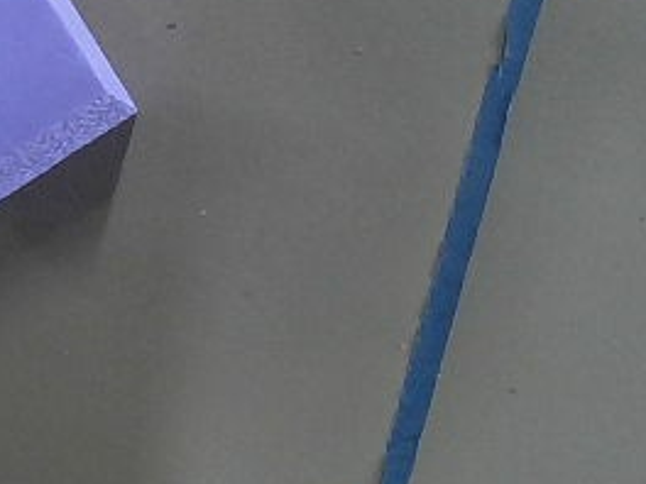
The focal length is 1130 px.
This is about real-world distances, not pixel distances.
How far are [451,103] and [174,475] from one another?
15.1 centimetres

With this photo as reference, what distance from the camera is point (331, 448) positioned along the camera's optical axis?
1.212 ft

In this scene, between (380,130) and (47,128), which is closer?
(47,128)

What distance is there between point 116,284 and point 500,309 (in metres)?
0.125

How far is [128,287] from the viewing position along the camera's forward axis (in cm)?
36.7

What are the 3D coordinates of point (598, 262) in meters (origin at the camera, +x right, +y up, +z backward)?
(0.089, -0.007, -0.370)

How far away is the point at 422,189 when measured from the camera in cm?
36.8

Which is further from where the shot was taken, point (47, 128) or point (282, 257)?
point (282, 257)

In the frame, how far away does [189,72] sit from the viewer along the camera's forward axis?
0.366 m

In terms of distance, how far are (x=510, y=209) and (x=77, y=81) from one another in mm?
146

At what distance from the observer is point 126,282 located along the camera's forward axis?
367 millimetres

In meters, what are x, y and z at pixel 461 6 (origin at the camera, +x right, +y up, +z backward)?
(0.044, 0.076, -0.367)

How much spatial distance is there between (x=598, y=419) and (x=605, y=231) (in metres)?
0.061

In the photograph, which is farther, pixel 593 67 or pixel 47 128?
pixel 593 67

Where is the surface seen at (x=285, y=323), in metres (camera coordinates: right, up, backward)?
(-0.012, -0.027, -0.368)

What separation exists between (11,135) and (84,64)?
2.8cm

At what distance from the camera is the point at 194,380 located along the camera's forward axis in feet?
1.207

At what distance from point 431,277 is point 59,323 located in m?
0.122

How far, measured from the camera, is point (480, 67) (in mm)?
368

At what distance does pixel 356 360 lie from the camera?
36.9 cm

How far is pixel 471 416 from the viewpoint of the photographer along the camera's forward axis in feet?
1.215
